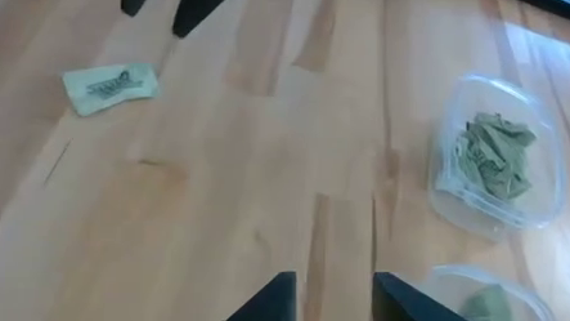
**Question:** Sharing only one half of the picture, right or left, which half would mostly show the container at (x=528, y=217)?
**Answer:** right

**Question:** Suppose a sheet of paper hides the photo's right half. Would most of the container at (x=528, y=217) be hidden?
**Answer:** yes

